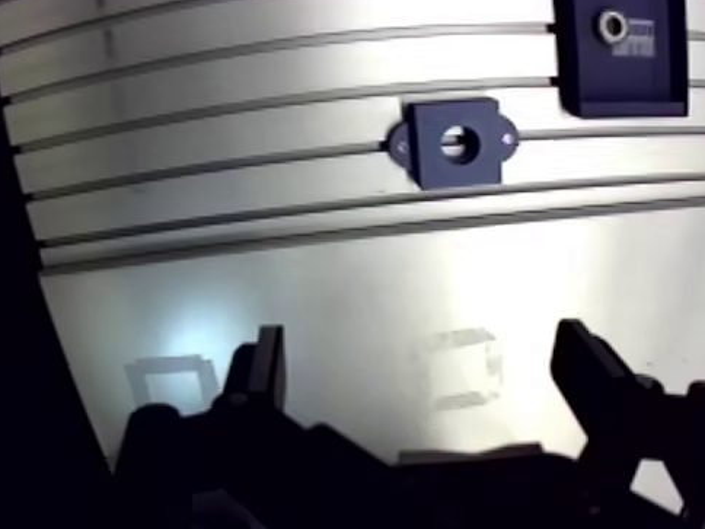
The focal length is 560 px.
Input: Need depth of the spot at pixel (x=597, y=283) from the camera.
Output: 54.0 centimeters
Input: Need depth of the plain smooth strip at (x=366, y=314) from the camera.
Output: 53.7 centimeters
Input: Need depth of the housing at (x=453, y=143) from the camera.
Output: 48.8 centimeters
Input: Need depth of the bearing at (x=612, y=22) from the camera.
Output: 44.5 centimeters
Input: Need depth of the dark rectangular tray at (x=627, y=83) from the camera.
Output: 46.8 centimeters
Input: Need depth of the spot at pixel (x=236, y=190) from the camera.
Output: 49.4 centimeters
